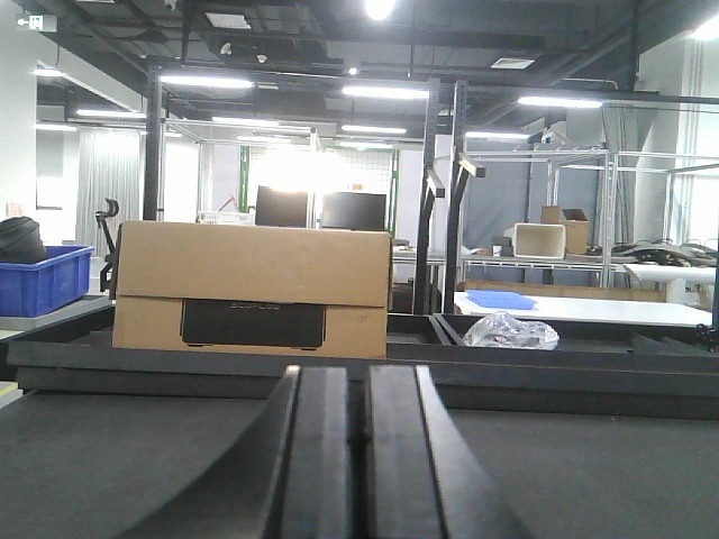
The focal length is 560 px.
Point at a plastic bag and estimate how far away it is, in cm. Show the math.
Location: (498, 330)
Edges: (471, 328), (557, 332)
Size in the image = sqrt((557 - 471)^2 + (332 - 328)^2) = 86 px
Real size: about 25.7 cm
Distance = focal length * real size / size in the image = 560 * 25.7 / 86 = 167.3 cm
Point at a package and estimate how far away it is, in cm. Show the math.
Location: (200, 286)
Edges: (118, 283), (386, 296)
Size in the image = sqrt((386 - 118)^2 + (296 - 283)^2) = 268 px
Real size: about 45.8 cm
Distance = focal length * real size / size in the image = 560 * 45.8 / 268 = 95.7 cm
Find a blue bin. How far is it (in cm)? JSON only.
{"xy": [34, 289], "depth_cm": 160.5}
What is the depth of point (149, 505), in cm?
59.1
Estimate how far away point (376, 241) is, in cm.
98.8
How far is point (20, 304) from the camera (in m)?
1.590
